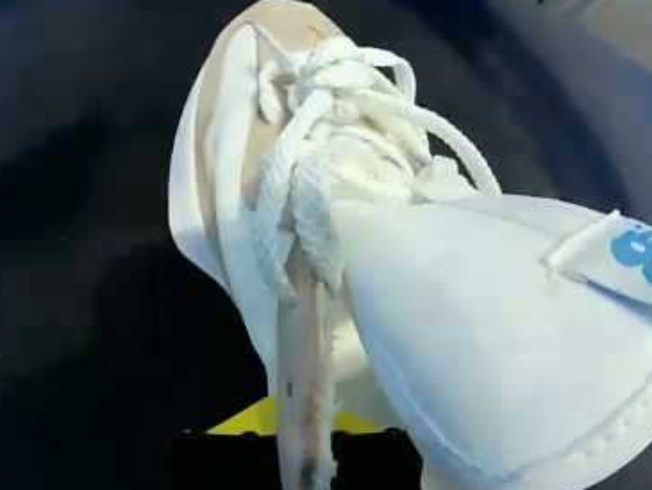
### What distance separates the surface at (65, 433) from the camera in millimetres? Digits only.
140

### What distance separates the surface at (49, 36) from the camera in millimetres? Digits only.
172

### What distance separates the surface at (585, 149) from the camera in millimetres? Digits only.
281

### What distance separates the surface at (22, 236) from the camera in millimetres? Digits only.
152

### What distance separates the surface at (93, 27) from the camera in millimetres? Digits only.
182

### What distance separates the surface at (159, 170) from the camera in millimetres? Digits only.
180

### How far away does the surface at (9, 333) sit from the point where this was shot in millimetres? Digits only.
141

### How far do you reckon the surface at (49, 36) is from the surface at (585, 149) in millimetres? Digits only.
438

